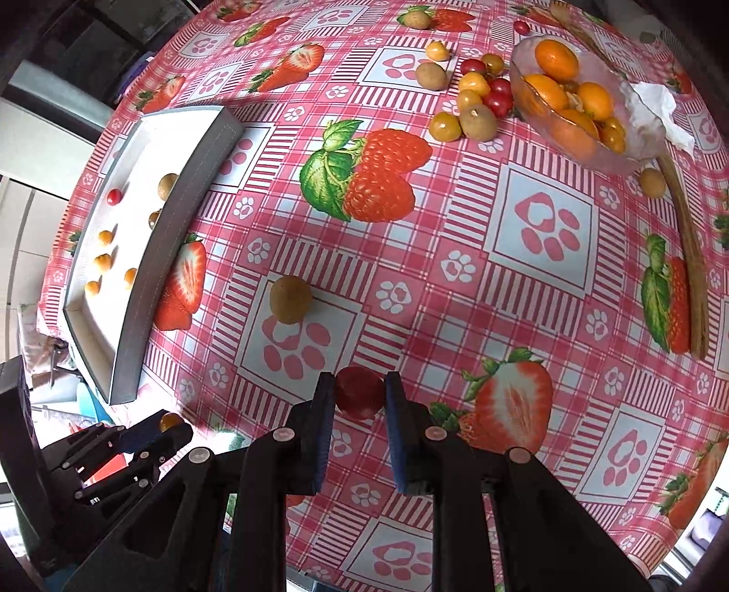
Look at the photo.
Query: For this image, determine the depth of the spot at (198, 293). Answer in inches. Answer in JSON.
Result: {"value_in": 7.5}
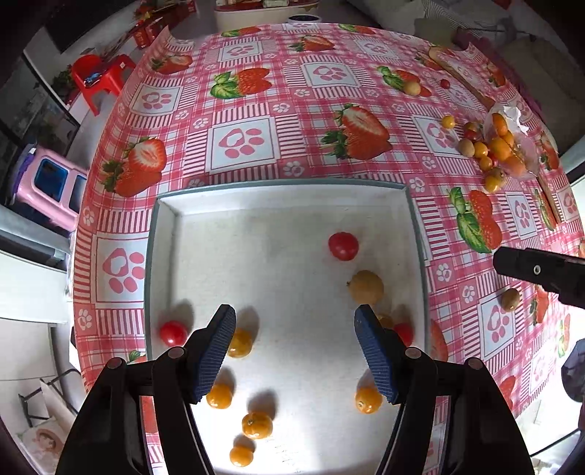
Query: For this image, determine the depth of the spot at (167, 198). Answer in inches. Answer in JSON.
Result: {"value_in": 6.3}
